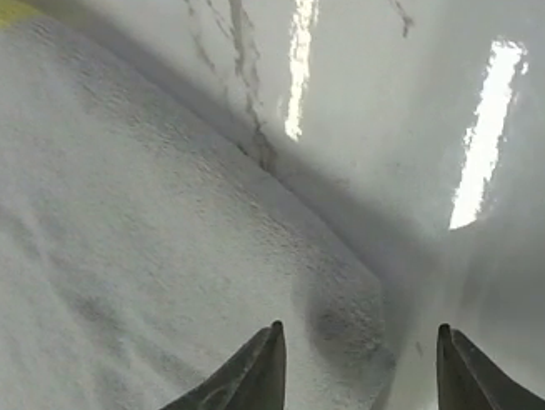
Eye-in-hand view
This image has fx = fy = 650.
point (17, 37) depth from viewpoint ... 221mm
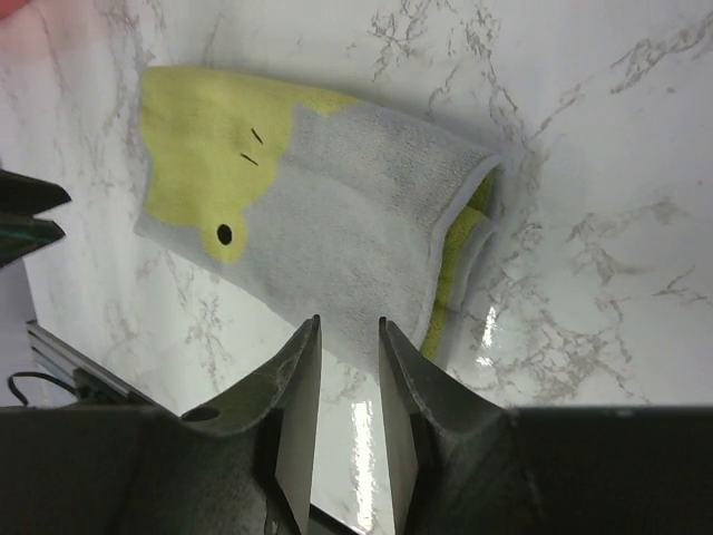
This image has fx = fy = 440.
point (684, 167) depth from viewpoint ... 151mm
